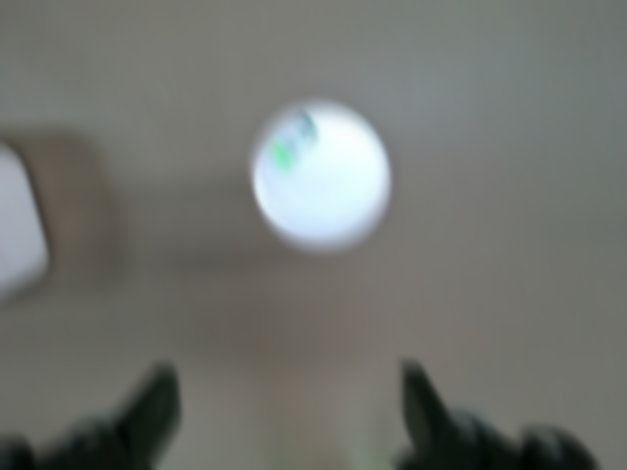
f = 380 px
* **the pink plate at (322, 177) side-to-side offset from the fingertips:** Right: 0.9 inches.
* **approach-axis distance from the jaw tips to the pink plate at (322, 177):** 14.9 inches.
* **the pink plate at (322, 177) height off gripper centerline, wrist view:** Up: 3.9 inches.
